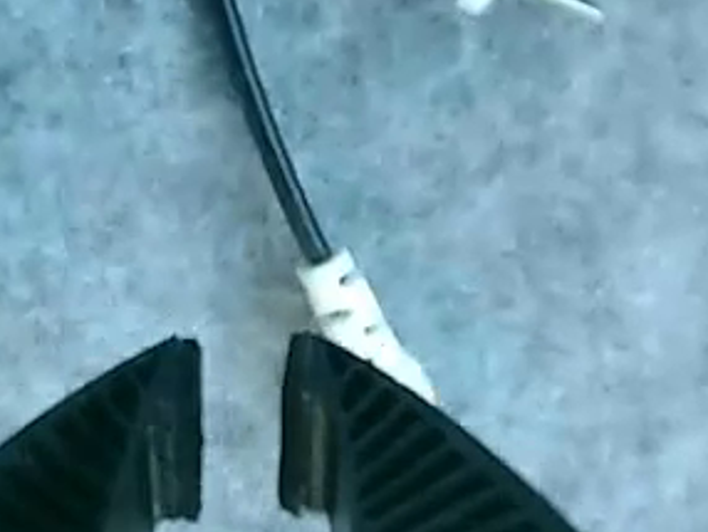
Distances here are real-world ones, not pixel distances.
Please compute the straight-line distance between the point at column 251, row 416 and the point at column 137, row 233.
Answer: 1.3 in
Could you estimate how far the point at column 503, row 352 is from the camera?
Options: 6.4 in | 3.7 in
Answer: 6.4 in
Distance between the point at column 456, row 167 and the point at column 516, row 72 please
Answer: 0.6 in
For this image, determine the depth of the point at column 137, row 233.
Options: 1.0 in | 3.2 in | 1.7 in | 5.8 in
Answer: 5.8 in
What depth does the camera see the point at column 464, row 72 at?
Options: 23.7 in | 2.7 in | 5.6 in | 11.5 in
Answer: 5.6 in
